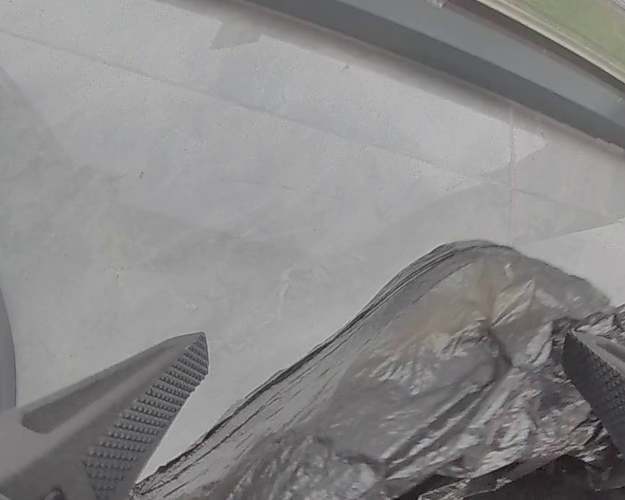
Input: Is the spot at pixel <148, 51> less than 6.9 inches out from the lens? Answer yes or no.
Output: No
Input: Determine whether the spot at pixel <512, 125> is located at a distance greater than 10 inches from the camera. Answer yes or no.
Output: Yes
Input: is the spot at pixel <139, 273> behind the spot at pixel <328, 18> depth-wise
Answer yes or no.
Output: No
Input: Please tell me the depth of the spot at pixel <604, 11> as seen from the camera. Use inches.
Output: The spot at pixel <604, 11> sits about 12.2 inches away.
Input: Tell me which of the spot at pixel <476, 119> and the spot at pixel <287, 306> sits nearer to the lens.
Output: That's the spot at pixel <287, 306>.
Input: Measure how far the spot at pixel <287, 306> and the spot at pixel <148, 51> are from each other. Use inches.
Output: My estimate is 10.6 inches.
